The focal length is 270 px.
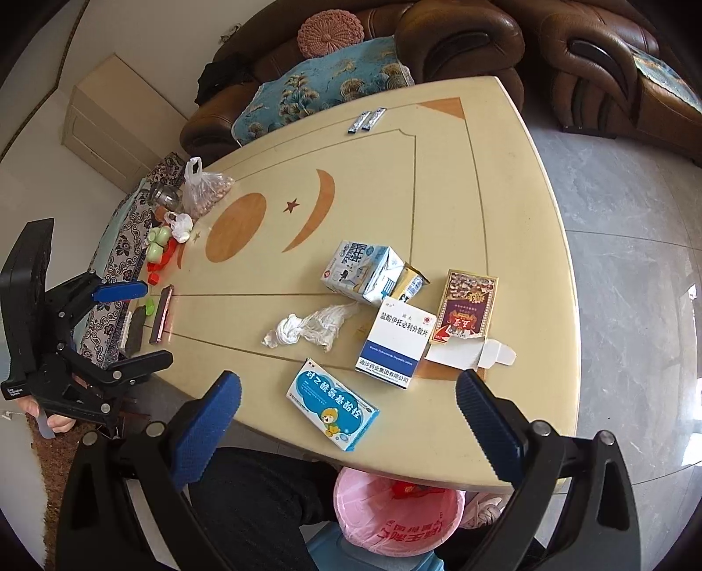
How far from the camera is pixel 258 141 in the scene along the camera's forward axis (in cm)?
74.0

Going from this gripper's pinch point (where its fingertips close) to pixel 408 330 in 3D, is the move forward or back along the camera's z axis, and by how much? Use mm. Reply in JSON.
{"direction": "forward", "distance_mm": 145}

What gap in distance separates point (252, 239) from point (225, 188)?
0.931ft

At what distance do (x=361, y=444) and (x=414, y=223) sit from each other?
0.296 metres

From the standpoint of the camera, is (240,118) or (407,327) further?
(240,118)

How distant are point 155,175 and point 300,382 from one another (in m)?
2.039

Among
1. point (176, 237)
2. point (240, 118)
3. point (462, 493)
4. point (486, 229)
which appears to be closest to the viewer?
point (486, 229)

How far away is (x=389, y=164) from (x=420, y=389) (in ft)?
1.199

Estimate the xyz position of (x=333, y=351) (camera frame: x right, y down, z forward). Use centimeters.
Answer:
(-1.8, 7.1, 34.5)

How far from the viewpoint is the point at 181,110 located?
185.4 centimetres

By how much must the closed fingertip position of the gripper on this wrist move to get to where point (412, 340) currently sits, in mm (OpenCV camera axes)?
(66, 9, 143)

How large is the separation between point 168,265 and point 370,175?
66.2 centimetres

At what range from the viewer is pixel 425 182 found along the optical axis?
1.248 ft

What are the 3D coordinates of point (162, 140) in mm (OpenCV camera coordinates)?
(-1780, -1499, 1814)

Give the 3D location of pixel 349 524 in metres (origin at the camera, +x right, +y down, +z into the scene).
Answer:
(0.002, 0.460, 0.401)

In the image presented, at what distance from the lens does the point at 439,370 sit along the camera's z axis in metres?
0.277

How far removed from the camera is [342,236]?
41.3 cm

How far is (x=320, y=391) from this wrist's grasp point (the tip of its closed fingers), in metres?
0.195

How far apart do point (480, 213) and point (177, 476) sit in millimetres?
388

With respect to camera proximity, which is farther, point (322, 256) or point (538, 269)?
point (322, 256)

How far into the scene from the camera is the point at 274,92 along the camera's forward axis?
3.358 feet

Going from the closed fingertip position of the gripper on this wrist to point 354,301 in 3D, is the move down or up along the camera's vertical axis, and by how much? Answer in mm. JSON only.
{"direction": "up", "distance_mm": 30}

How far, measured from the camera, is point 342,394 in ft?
0.965

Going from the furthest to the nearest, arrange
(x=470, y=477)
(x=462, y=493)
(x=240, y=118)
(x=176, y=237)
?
(x=240, y=118) → (x=176, y=237) → (x=462, y=493) → (x=470, y=477)

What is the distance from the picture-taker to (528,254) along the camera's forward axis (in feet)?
0.894

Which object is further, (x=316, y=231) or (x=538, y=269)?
(x=316, y=231)

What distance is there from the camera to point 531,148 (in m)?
0.314
